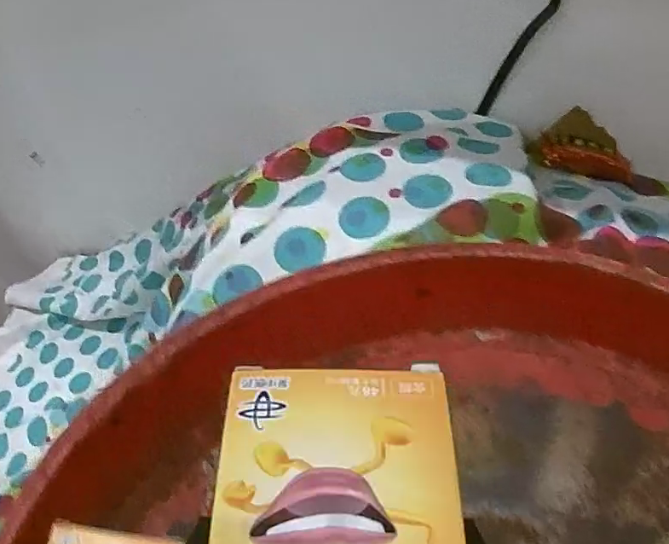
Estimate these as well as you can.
the spot at (597, 204) camera distance (cm) = 27
nearest pick (the round red tray at (668, 295), the spot at (383, 422)) = spot at (383, 422)
farther one between the spot at (50, 460) and the spot at (323, 494) = spot at (50, 460)
camera range to the spot at (413, 124) (cm) = 31
closer to camera (the spot at (47, 423) vs the spot at (363, 171)) = spot at (363, 171)
d(the spot at (363, 171), the round red tray at (668, 295)) (cm) = 16
